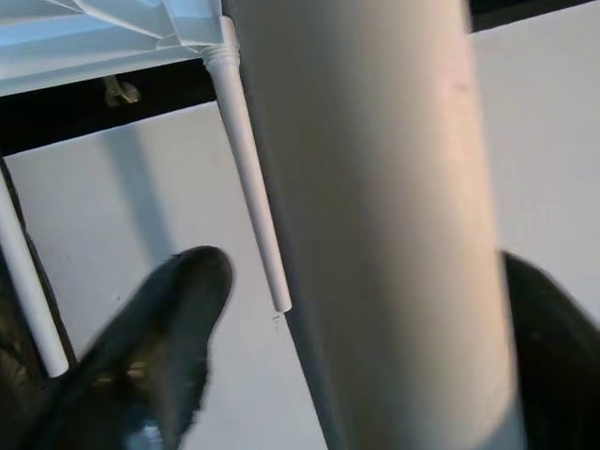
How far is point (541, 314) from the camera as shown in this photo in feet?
0.202

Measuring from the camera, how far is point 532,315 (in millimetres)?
62

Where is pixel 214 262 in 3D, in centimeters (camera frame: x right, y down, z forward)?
(-2.1, 1.0, 9.3)

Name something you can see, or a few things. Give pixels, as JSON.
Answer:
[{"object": "white table leg", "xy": [375, 187]}]

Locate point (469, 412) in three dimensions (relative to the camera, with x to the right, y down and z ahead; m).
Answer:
(0.027, 0.030, 0.059)

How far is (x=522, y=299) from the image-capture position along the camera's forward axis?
0.064m

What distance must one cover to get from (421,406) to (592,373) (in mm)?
25

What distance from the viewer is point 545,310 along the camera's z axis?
0.062 m

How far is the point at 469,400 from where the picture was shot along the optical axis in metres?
0.059

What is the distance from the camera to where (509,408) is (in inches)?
2.46

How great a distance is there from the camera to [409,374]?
59 millimetres

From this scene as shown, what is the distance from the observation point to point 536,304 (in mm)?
63
